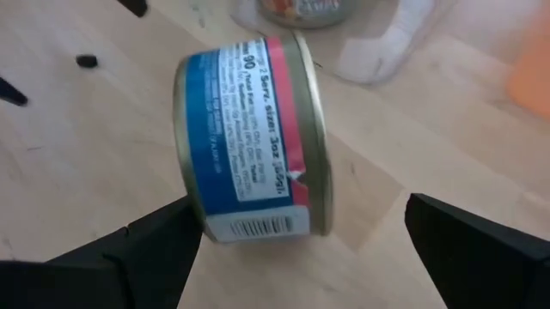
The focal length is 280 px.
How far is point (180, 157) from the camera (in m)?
0.08
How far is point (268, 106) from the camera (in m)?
0.08
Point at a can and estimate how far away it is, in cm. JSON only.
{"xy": [249, 123], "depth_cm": 8.0}
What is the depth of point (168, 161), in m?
0.17
